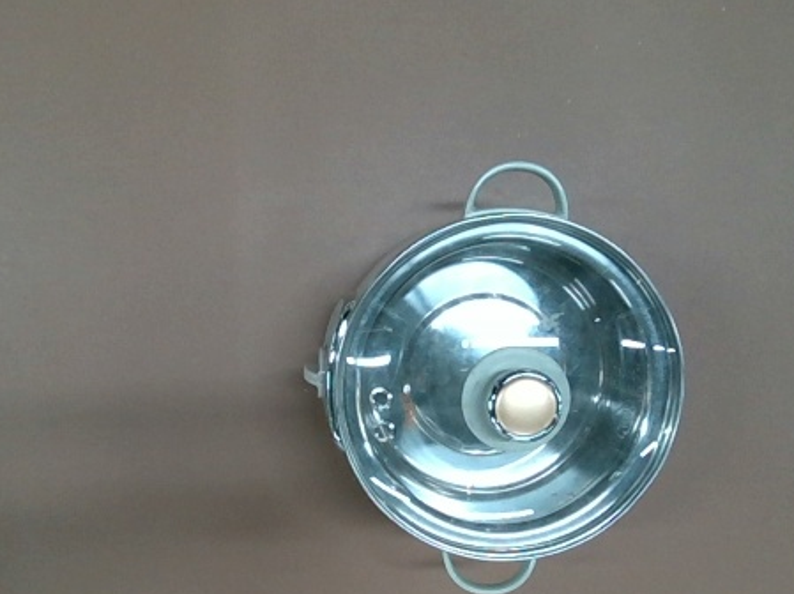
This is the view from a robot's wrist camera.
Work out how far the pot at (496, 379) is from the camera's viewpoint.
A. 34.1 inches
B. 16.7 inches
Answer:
B
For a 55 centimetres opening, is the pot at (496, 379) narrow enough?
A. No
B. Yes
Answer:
B
